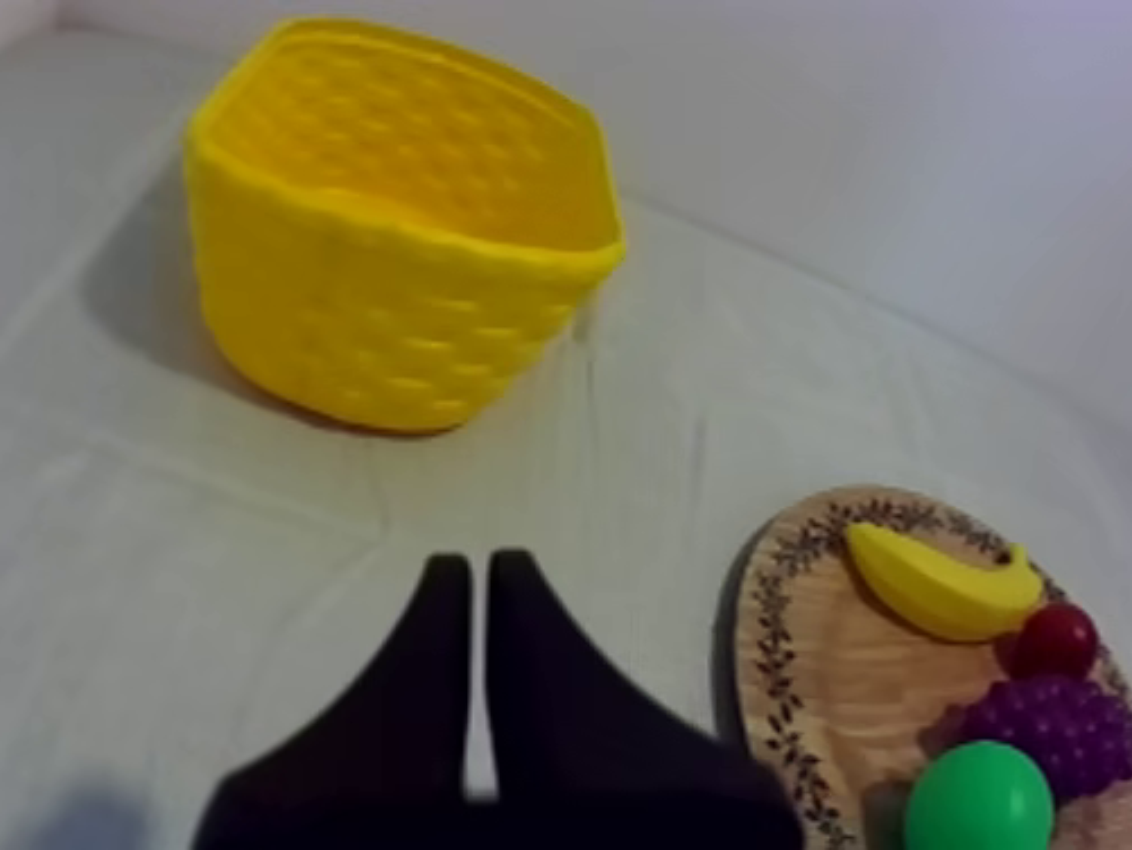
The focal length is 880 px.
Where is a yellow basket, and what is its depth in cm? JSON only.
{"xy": [380, 292], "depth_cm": 33.5}
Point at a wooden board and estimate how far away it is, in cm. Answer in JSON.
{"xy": [855, 686], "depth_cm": 37.4}
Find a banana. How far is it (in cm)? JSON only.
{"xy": [965, 602], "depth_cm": 39.3}
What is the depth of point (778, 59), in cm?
59.1
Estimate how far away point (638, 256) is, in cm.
62.2
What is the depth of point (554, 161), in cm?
48.7
